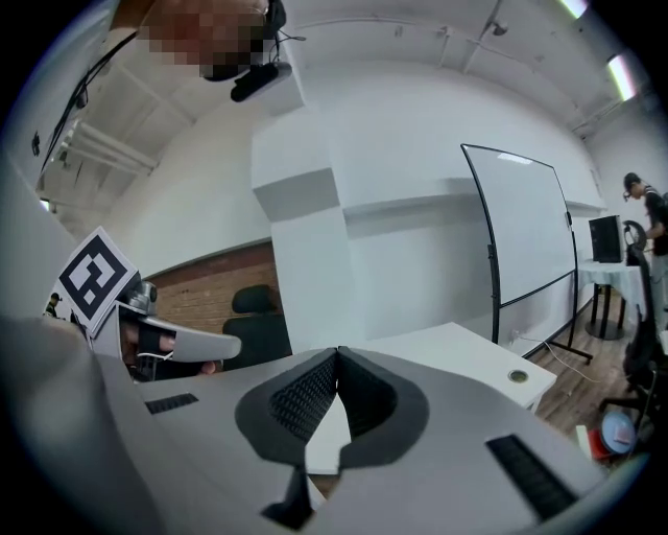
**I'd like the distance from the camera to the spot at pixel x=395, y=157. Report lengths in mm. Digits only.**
781

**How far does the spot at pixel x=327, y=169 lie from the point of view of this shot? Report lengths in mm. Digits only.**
626

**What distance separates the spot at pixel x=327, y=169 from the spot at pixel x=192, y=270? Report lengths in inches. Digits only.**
50.3

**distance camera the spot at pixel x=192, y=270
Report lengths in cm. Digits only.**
101.8

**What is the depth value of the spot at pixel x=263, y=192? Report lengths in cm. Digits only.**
66.6

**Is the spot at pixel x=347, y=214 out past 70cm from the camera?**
Yes

